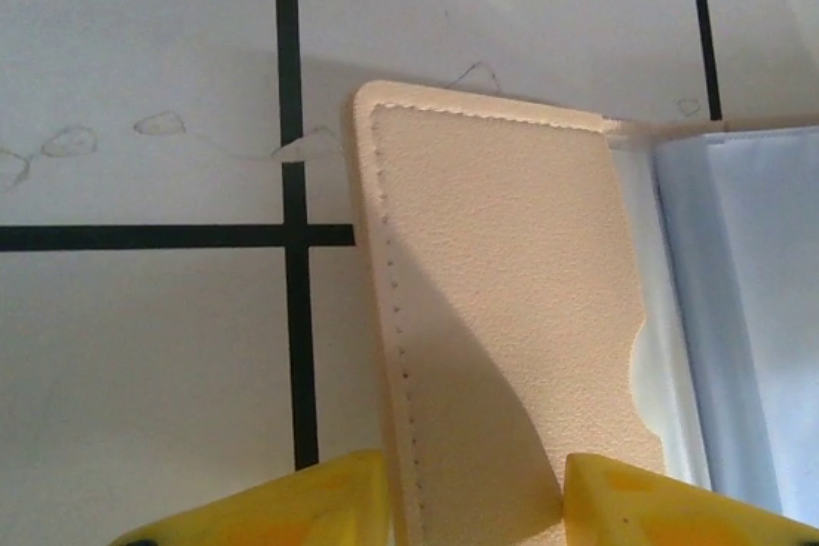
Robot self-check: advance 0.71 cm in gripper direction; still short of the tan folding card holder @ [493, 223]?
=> yes
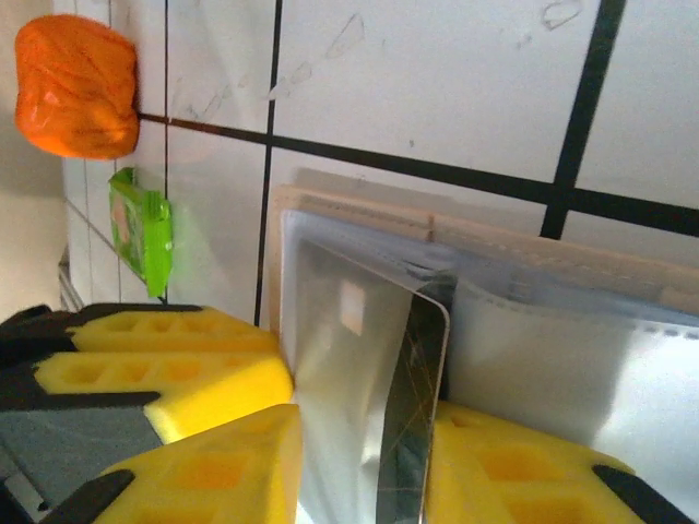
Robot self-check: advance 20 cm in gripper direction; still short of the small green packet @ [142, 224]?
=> no
